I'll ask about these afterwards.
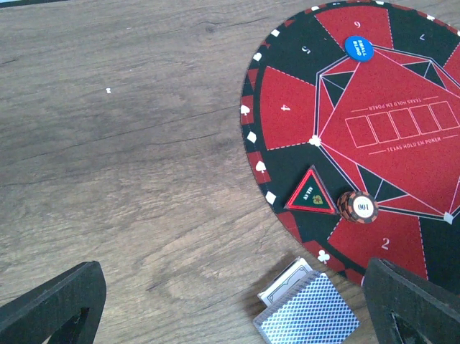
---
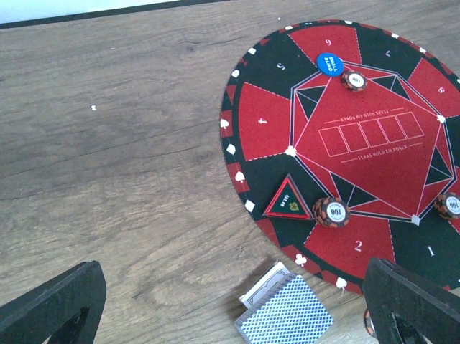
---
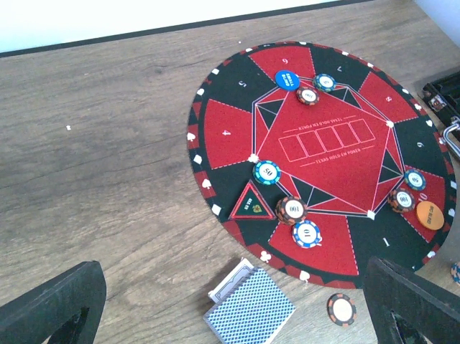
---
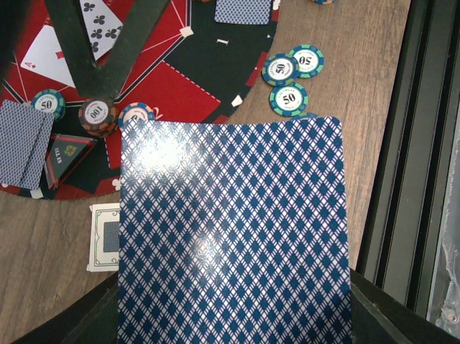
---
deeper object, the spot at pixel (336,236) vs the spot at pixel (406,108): The spot at pixel (406,108).
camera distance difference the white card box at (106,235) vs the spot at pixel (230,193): 194mm.
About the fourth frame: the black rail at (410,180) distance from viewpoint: 273mm.
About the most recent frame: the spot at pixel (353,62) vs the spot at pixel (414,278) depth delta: 46mm.
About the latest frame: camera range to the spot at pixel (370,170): 278mm.
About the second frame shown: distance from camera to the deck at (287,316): 298mm.
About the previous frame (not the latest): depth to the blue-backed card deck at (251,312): 320mm.
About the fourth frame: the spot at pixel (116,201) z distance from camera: 295mm.
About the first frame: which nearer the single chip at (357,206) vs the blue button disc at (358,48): The single chip.
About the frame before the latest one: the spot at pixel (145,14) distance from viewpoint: 522mm.
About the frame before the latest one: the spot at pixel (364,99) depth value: 553mm.
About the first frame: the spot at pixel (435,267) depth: 351mm.
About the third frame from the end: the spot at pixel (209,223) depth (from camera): 358mm.
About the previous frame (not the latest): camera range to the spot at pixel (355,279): 395mm.
